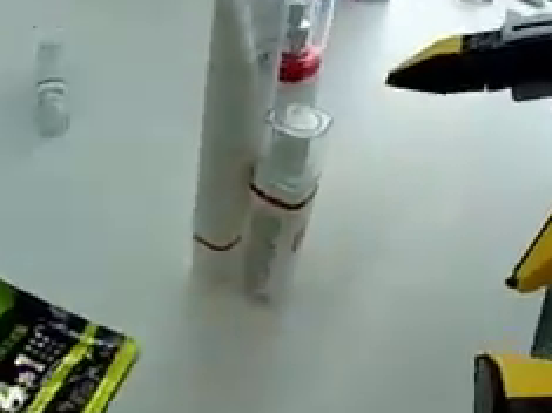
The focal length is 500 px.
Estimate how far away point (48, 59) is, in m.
0.456
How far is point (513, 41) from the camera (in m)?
0.222
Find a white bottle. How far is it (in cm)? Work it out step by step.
Pixel: (285, 179)
Opposite edges: (251, 192), (310, 208)
Size in pixels = √((310 − 251)² + (208 − 192)²) = 61 px
Physical size ≈ 3.0 cm
Depth = focal length × physical size ÷ size in pixels = 500 × 3.0 ÷ 61 = 24.6 cm
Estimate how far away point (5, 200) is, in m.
0.331
